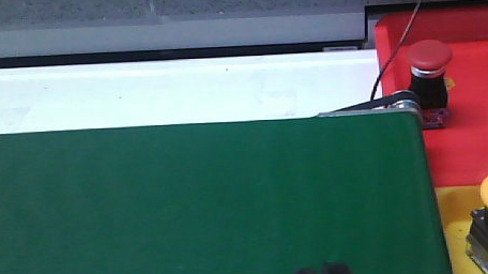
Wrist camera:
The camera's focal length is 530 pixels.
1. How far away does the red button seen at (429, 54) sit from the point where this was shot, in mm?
Somewhere near 439 mm.
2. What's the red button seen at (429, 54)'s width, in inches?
Something like 1.4 in.
